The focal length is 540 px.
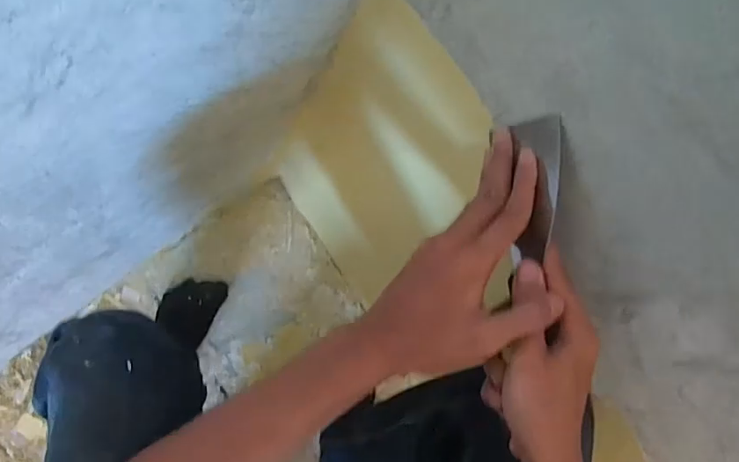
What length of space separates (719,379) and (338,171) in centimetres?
48.0

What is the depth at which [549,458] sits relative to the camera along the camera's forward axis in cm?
29.5

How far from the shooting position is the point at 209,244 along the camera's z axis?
2.843ft

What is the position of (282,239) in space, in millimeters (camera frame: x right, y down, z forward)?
(-144, 12, 894)

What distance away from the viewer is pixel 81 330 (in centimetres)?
30.7

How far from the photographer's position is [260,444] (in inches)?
11.22

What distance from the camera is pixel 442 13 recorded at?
1.152 ft

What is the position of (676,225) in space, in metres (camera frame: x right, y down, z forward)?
(0.175, -0.011, 0.277)

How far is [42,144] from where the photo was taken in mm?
300

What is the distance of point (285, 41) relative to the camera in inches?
16.43

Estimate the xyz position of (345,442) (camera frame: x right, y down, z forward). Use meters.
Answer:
(-0.034, 0.291, 0.712)

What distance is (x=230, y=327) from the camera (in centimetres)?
83.7

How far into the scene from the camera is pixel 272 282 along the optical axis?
874mm
